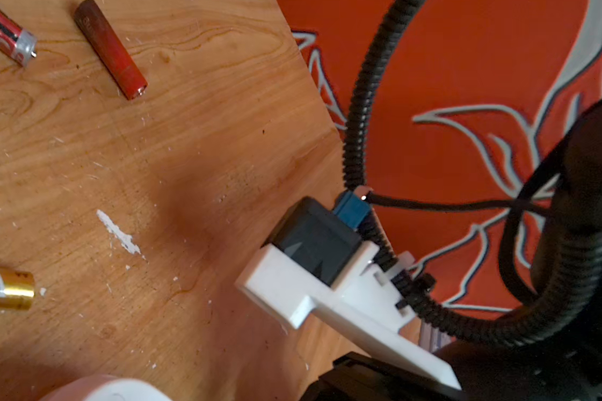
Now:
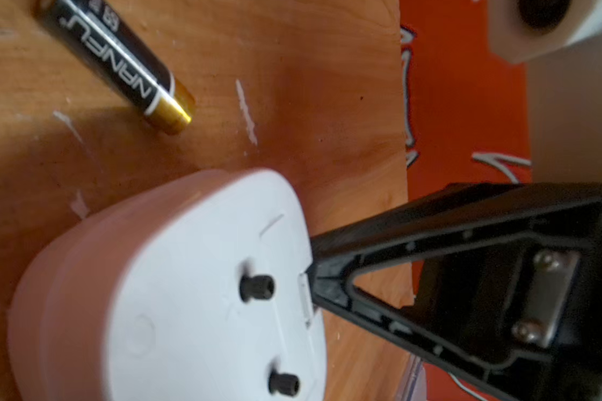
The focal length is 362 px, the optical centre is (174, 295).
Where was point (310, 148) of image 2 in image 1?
[210, 214]
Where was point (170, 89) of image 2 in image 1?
[0, 286]
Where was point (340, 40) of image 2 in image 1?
[218, 97]
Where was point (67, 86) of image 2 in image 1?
out of view
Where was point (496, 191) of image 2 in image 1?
moved
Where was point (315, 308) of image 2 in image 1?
moved
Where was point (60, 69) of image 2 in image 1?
out of view
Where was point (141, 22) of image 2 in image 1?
out of view
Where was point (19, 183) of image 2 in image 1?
out of view
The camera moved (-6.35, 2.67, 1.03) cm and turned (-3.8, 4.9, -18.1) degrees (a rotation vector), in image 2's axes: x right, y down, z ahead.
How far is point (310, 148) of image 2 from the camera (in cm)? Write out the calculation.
In image 1: (210, 214)
Lens distortion: small, but non-square pixels can throw off triangulation
Depth ≈ 22.3 cm
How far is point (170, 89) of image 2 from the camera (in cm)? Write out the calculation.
In image 1: (0, 286)
Lens distortion: small, but non-square pixels can throw off triangulation
Depth ≈ 10.6 cm
